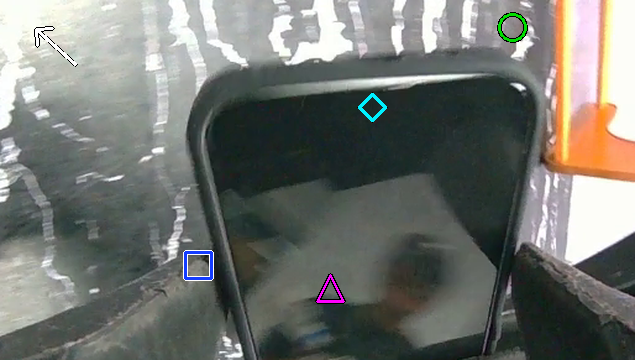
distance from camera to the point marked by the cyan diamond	10.5 cm
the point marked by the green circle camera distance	42.7 cm
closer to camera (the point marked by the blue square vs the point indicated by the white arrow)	the point marked by the blue square
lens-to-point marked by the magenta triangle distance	13.6 cm
